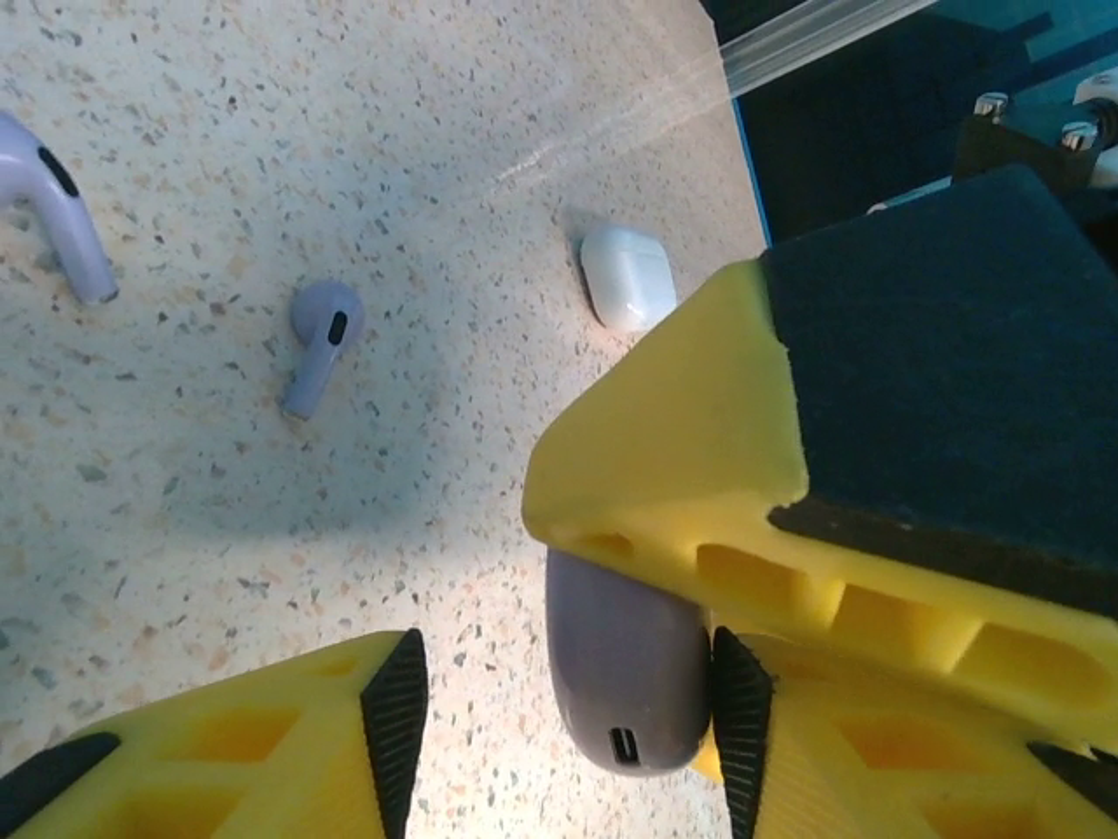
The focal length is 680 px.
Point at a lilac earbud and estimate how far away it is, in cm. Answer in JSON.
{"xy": [327, 313], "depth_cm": 14.2}
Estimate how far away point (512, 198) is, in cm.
24.5
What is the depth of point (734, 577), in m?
0.070
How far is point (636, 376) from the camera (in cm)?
7.8
